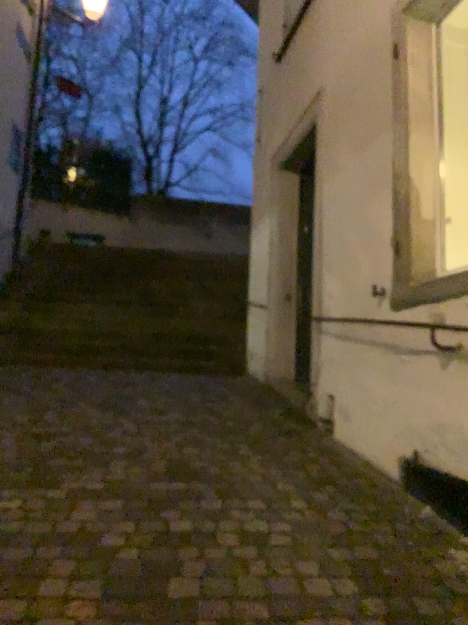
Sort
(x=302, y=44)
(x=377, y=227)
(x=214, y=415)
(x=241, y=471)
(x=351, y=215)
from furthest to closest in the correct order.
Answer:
1. (x=302, y=44)
2. (x=214, y=415)
3. (x=351, y=215)
4. (x=377, y=227)
5. (x=241, y=471)

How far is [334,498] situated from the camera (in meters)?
2.31

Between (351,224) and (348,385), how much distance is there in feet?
3.30

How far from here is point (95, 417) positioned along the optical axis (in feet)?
11.3

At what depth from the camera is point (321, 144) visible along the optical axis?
3854 mm

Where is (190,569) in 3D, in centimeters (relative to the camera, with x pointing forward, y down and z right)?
(165, 82, -13)

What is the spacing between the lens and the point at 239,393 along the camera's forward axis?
444 cm

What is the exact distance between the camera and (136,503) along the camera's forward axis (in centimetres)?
212

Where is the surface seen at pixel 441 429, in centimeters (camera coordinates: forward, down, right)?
(226, 53, 89)

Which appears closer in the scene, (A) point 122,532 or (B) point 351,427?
(A) point 122,532

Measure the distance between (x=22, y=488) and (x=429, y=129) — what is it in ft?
8.83

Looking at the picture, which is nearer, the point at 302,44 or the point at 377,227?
the point at 377,227

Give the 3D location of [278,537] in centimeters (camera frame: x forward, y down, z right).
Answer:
(190, 83, 16)

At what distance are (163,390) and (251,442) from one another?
144 cm

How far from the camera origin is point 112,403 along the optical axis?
3.86 metres

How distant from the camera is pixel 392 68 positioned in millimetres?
2904

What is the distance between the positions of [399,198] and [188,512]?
76.2 inches

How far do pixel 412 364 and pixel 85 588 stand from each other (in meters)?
1.70

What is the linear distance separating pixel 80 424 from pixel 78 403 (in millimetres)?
596

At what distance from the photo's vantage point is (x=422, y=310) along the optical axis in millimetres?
2504

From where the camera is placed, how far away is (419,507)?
2270 mm

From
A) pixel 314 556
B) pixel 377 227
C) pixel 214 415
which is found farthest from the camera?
pixel 214 415

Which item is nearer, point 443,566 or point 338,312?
point 443,566
